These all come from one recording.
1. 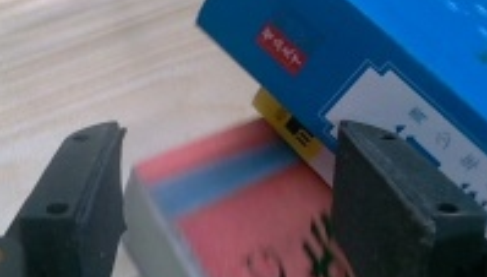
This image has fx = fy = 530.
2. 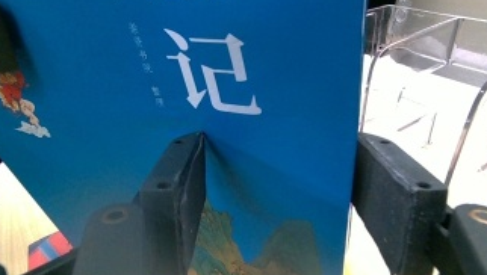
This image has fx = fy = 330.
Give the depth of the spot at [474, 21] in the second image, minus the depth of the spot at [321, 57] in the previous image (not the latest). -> 19.4 cm.
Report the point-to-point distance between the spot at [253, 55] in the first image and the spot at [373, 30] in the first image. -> ~3.2 cm.
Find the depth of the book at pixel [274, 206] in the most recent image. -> ~10.9 cm.
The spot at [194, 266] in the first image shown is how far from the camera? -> ~10.8 cm.
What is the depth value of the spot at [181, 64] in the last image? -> ~9.0 cm.
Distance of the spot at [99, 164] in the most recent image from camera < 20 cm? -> Yes.
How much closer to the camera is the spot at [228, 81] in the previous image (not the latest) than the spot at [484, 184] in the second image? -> 9.7 cm.
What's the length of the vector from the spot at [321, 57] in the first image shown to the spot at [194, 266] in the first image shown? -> ~4.8 cm.
